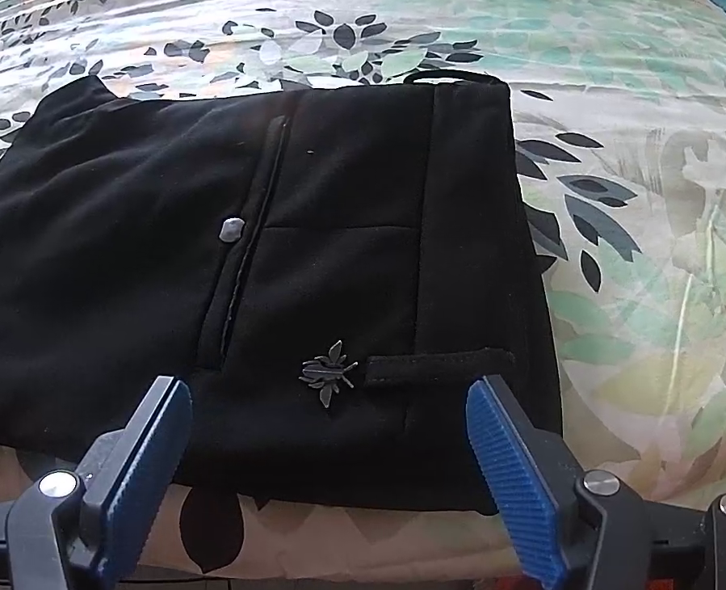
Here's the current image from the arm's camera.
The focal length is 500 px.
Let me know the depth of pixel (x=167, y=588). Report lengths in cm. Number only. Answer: 52.8
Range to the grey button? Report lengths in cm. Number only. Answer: 19.5
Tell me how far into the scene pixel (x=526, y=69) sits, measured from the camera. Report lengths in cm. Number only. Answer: 36.1
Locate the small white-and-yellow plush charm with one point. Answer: not found
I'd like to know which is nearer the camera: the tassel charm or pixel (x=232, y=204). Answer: not visible
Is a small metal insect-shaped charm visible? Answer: yes
